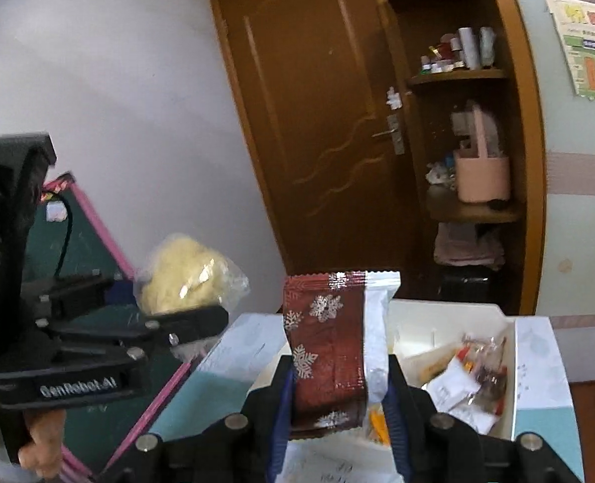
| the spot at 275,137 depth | 158.5 cm |
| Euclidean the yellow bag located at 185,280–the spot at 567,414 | 45.3 cm |
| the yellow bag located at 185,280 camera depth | 16.6 cm |
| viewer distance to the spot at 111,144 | 93.4 cm |
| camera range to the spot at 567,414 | 22.3 cm |
